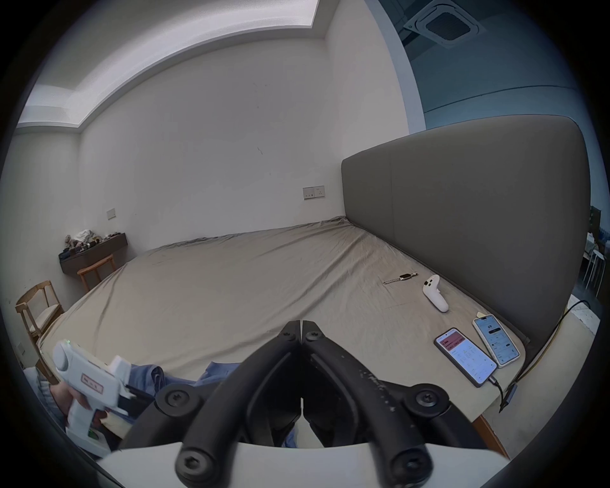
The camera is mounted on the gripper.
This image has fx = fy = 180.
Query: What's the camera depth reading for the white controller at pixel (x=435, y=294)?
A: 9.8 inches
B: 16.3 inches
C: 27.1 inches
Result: B
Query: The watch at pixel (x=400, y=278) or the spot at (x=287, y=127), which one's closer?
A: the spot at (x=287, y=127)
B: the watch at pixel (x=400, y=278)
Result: B
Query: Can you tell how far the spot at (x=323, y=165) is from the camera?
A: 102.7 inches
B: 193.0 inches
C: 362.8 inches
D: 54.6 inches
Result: D
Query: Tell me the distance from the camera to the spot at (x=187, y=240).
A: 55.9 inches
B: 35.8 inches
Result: A
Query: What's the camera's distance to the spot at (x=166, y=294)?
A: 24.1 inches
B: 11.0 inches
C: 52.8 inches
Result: A
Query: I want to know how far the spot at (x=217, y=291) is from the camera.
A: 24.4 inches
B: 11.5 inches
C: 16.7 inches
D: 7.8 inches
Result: A
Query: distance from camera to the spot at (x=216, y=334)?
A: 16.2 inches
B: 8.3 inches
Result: A
